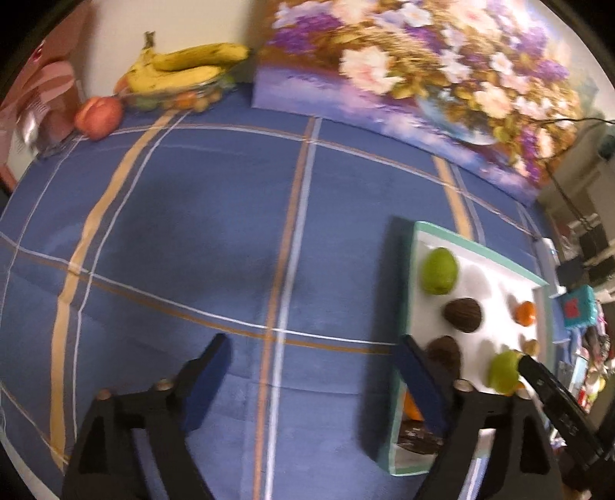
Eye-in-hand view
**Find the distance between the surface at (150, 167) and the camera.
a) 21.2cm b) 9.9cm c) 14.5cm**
a

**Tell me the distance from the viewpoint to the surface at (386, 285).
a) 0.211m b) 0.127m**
a

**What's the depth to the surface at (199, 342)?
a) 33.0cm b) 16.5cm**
b

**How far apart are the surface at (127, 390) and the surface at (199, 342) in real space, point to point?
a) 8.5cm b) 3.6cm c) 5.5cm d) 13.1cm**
a

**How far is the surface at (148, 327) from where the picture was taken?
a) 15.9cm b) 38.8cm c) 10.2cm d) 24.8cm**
a

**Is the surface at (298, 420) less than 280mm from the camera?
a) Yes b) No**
a

